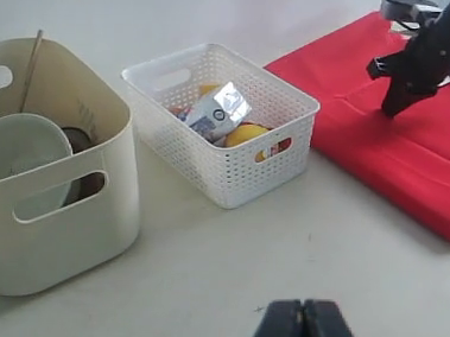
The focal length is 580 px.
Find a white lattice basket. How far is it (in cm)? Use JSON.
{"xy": [228, 175], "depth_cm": 61.3}
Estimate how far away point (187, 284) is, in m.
0.56
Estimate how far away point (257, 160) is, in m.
0.63
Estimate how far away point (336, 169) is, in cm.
71.6
